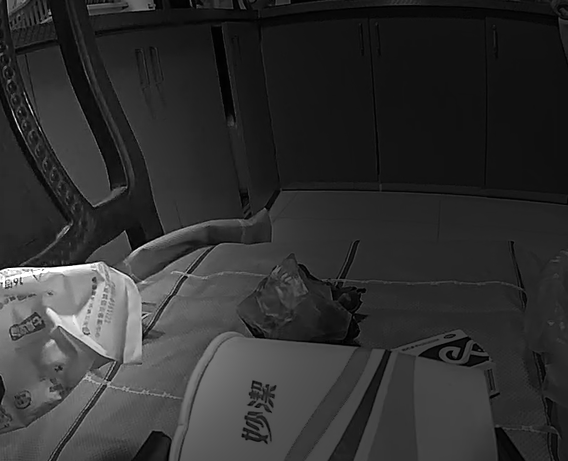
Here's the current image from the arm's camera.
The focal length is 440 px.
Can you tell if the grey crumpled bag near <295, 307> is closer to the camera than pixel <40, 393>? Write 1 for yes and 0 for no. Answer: 0
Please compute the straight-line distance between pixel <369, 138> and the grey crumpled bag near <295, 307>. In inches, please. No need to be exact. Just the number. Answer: 59
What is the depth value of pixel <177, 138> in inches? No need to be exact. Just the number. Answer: 46
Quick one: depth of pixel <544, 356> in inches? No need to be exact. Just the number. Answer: 9
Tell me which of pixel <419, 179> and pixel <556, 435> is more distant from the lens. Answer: pixel <419, 179>
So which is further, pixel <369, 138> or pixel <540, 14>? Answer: pixel <369, 138>
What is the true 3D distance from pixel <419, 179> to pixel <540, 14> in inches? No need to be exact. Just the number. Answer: 33
